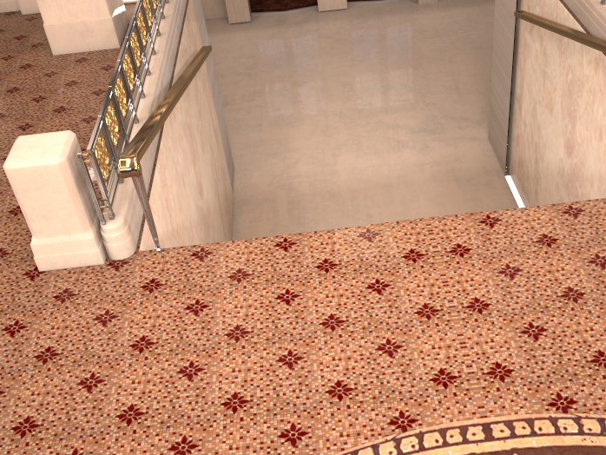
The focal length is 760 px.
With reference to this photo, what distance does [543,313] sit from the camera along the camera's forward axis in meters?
4.37

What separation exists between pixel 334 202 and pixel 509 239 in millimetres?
5937

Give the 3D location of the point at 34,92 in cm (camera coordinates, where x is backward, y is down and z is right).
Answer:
(-758, -128, -256)

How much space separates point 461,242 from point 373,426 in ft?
5.29

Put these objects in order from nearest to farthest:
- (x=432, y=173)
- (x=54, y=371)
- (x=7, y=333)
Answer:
(x=54, y=371) → (x=7, y=333) → (x=432, y=173)

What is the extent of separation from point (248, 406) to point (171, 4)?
5.56 meters

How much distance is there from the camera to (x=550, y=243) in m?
4.87

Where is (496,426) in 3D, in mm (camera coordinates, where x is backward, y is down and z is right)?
(-3767, 1007, 977)

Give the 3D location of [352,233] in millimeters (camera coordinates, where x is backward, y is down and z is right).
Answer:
(-5204, 41, 335)

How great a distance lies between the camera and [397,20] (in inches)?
623

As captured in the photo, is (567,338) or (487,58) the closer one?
(567,338)

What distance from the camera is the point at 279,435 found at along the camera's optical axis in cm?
388

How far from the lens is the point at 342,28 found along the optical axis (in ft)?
51.8

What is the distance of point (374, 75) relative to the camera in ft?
45.6

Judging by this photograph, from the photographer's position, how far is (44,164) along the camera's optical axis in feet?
15.7

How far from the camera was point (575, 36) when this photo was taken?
7.05 meters

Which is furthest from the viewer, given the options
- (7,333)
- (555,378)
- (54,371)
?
(7,333)

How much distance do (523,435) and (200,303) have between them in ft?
6.96

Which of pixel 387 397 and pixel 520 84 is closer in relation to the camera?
pixel 387 397

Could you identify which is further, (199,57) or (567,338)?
(199,57)

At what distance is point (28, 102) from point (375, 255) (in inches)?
162

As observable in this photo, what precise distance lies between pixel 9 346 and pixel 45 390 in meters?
0.50

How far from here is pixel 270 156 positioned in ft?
39.4
